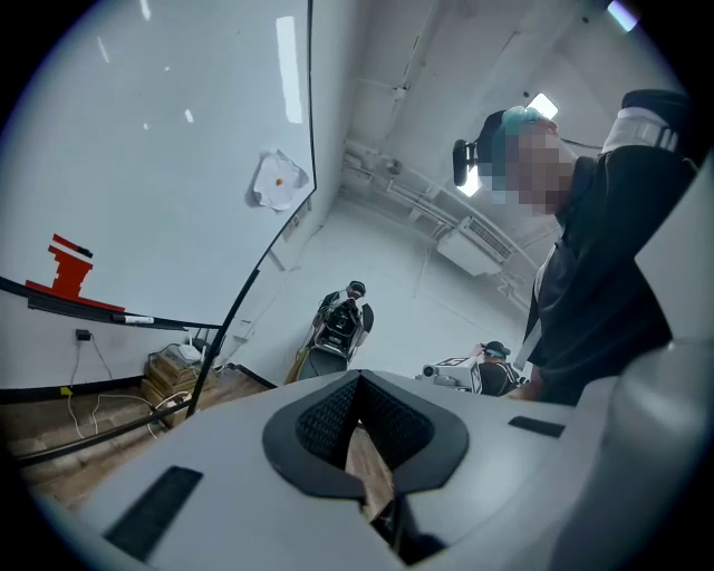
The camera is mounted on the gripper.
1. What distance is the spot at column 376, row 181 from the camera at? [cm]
Its depth is about 216.2 cm.
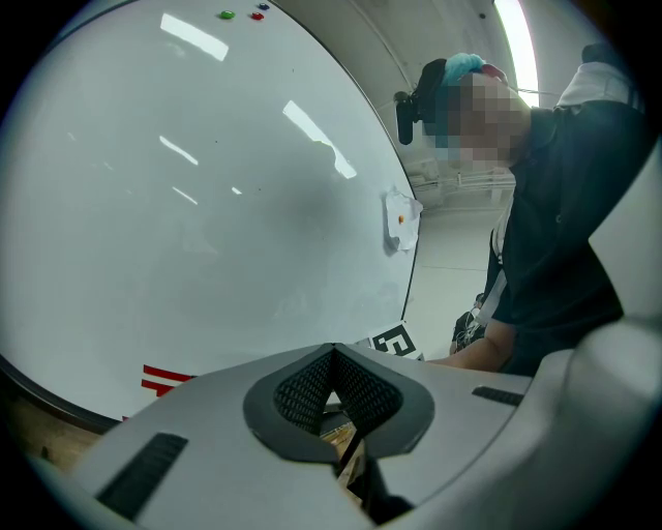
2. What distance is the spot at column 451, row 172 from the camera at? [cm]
Its depth is about 147.9 cm.
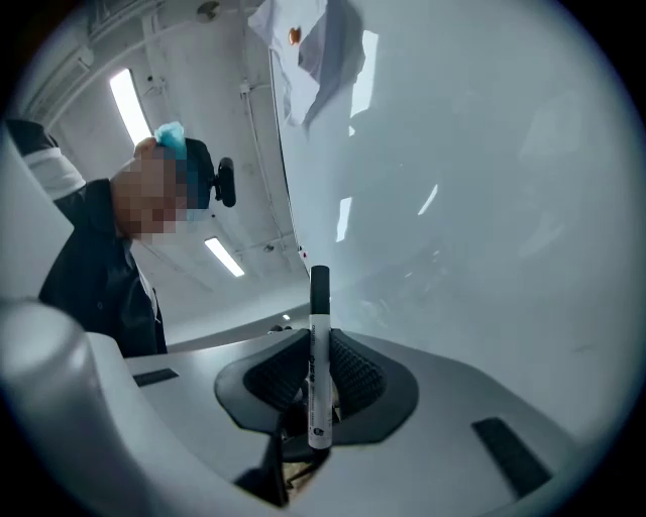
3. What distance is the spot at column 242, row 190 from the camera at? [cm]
Its depth is about 184.3 cm.
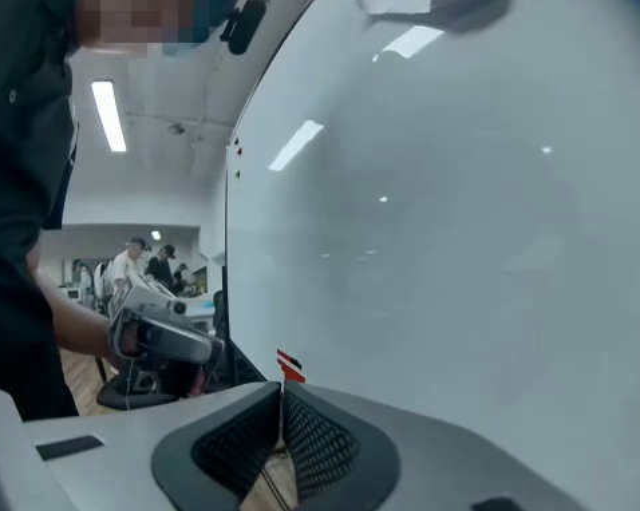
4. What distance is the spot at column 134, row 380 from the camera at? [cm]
Its depth is about 14.0 cm.
